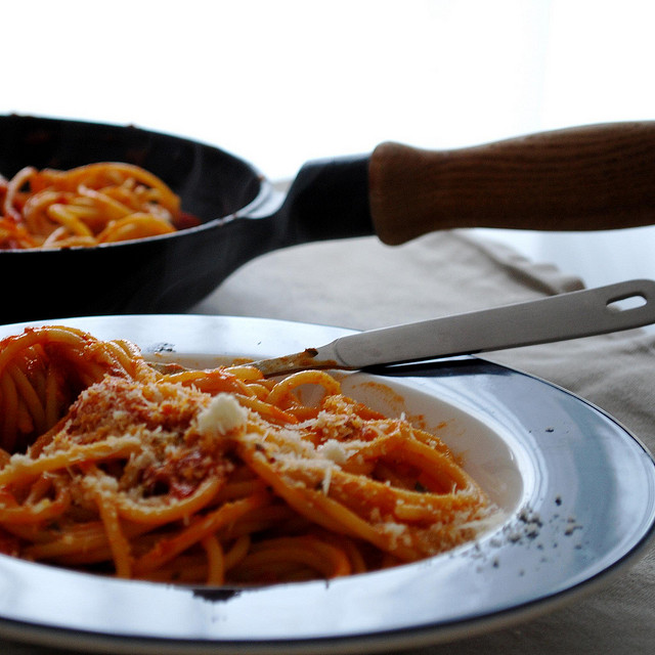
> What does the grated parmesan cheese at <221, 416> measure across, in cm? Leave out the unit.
1.3
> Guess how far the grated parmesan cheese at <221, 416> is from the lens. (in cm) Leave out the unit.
36.2
